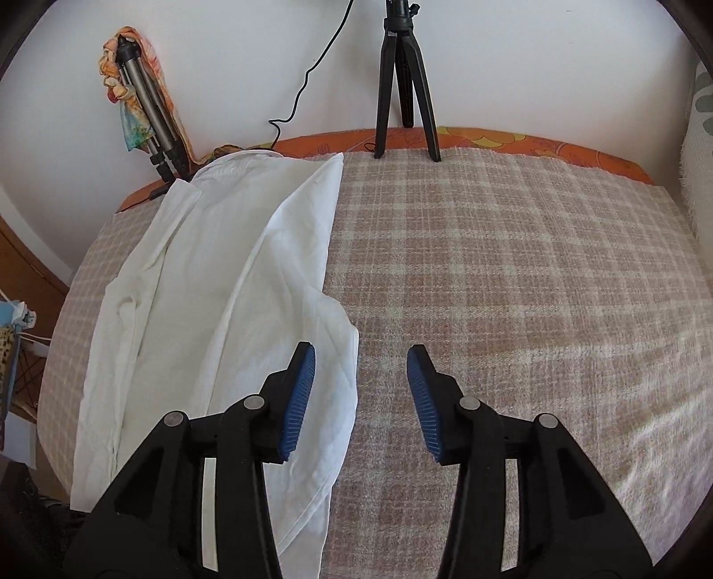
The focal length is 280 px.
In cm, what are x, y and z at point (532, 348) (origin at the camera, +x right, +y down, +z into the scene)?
(12.5, 4.9, 16.4)

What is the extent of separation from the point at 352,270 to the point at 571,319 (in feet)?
0.618

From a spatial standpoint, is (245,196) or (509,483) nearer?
(509,483)

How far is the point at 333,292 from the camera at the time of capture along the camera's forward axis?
0.715ft

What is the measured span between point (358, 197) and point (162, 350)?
0.249m

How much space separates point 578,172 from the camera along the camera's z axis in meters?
0.264

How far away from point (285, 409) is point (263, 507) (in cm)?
3.5

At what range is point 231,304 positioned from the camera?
199 mm

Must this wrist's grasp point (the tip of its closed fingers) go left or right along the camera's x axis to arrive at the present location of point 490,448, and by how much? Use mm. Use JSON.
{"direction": "right", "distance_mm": 33}

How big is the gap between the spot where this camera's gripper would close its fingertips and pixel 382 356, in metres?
0.059

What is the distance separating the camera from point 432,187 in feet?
0.889

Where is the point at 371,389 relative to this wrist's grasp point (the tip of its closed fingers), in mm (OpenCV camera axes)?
(8, 35, 43)

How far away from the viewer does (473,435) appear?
0.202ft

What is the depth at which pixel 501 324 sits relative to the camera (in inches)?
7.12

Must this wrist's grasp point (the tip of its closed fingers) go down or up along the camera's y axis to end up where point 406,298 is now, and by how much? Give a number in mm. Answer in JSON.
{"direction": "up", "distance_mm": 23}

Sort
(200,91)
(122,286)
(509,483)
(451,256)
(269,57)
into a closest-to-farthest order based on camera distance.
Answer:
1. (509,483)
2. (451,256)
3. (122,286)
4. (269,57)
5. (200,91)

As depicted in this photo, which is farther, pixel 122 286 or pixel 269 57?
pixel 269 57

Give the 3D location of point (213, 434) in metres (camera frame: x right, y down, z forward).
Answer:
(-0.043, 0.046, 0.065)

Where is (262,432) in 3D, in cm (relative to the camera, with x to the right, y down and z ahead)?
(-2.7, 4.3, 6.6)

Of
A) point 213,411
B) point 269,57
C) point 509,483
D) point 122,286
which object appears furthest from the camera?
point 269,57

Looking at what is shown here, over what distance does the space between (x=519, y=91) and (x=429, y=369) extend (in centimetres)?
41.4

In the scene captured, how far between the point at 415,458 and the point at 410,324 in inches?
3.74

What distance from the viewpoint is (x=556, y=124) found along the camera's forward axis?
30.0 centimetres

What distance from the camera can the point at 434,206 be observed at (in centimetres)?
25.5

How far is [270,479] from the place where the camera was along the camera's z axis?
0.140 meters

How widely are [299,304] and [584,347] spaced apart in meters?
0.217

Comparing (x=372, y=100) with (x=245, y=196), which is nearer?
(x=245, y=196)
